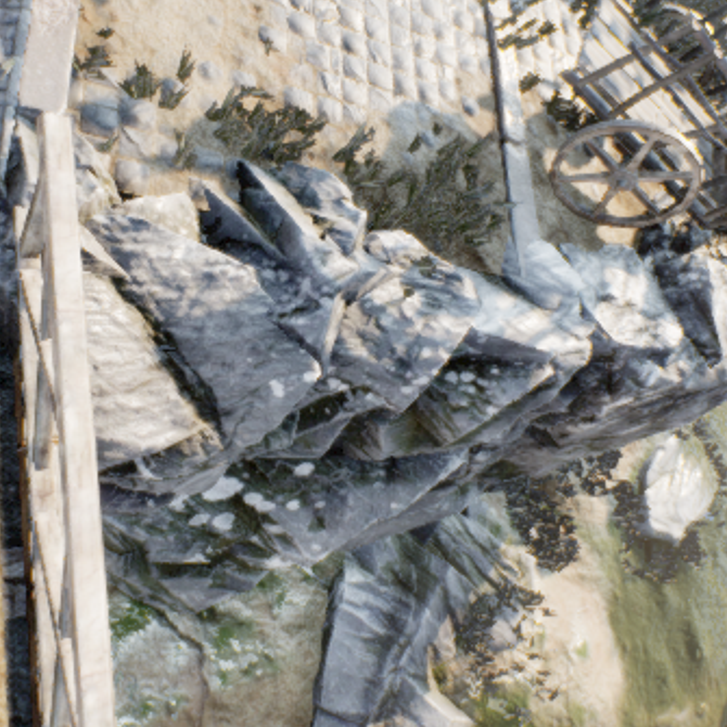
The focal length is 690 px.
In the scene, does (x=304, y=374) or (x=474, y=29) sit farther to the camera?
(x=474, y=29)

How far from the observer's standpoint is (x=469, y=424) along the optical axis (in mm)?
5766

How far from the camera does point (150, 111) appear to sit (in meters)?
4.53

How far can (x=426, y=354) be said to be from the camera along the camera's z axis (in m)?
5.14

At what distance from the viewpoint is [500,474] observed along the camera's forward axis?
8.83 m

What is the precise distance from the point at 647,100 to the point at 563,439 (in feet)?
11.1

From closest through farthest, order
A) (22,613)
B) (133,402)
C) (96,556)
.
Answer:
(96,556), (22,613), (133,402)

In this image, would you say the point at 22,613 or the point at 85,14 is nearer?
the point at 22,613

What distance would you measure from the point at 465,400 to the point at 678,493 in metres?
14.8

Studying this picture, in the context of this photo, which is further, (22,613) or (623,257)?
(623,257)

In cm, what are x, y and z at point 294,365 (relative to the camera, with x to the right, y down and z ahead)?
(-47, 0, 454)

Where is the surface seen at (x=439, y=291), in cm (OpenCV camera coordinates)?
(56, -57, 535)

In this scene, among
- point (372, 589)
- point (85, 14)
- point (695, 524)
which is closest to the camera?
point (85, 14)

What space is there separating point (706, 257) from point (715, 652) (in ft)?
51.2

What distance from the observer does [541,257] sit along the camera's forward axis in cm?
612

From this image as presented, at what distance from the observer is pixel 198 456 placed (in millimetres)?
4345

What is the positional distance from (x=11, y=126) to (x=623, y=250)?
17.9ft

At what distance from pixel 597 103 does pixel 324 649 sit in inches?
359

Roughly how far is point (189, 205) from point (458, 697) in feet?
36.7

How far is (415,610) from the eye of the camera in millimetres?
12386

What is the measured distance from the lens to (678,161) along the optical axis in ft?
20.5

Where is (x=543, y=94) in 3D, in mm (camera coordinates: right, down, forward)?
(1765, -2701, 6926)

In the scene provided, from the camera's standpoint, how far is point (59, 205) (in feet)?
8.93
